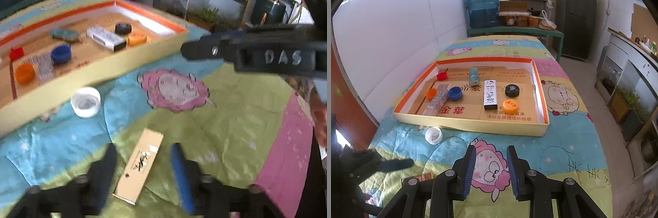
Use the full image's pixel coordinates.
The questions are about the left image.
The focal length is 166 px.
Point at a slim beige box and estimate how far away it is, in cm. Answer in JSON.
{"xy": [139, 173], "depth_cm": 11.1}
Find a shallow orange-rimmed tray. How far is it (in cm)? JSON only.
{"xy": [89, 73], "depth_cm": 16.5}
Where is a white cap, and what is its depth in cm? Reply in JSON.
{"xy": [85, 102], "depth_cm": 16.1}
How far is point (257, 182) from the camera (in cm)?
11.8
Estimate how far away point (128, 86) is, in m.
0.188
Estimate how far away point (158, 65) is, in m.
0.218
